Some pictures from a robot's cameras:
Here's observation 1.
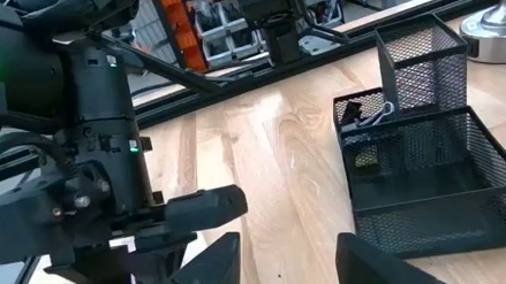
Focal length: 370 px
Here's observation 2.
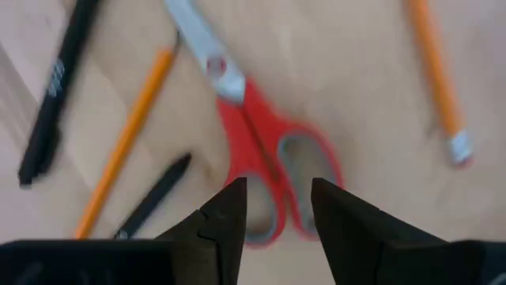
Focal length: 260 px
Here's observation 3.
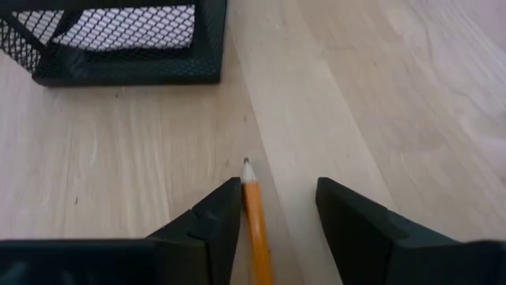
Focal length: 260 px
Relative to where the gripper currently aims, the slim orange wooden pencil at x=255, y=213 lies 1.0 centimeters to the left and 0.2 centimeters down.
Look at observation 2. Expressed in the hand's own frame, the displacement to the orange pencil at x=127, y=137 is 8.5 centimeters to the left, 0.6 centimeters up and 4.5 centimeters forward.
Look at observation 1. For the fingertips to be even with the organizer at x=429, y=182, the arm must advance 19.5 centimeters.
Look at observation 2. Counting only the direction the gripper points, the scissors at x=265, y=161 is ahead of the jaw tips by 3.7 centimeters.
